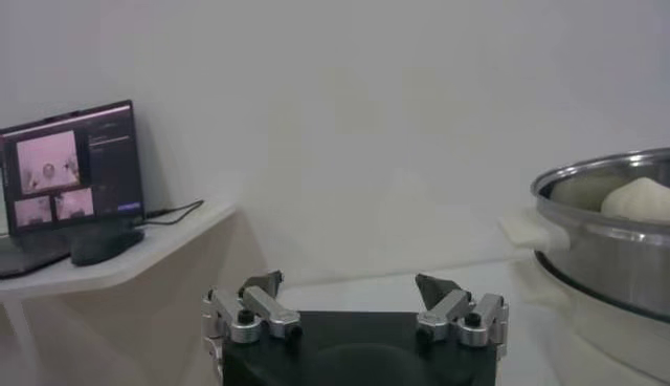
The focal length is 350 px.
Input: Measured from the camera, is the point at column 487, row 90 farther than the point at column 566, row 300?
[1] Yes
[2] No
Output: 1
Input: What's the range from the camera to the point at column 526, row 224?
[1] 19.9 cm
[2] 33.9 cm
Output: 2
Input: How much distance separates the camera from the point at column 363, row 118?
[1] 66.9 cm
[2] 31.2 cm
Output: 1
Input: i need the depth for the point at column 487, row 287
[1] 59.4 cm
[2] 27.2 cm
[3] 129.6 cm
[4] 283.0 cm
Output: 1
Input: What distance separates the point at column 605, row 340 from the camera?
[1] 29.1 cm
[2] 54.7 cm
[3] 15.5 cm
Output: 1
